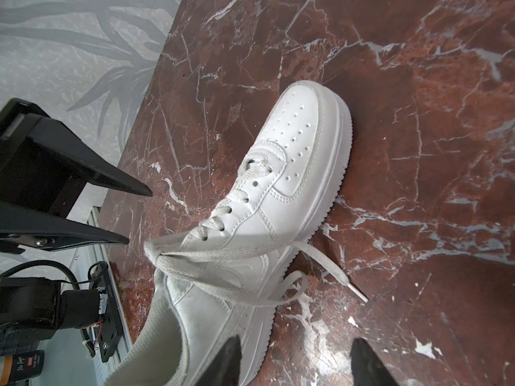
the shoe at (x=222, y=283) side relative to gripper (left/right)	Left.
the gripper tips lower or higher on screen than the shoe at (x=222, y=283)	Lower.
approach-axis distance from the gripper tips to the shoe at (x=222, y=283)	64 millimeters.
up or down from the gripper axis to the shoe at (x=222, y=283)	Down.
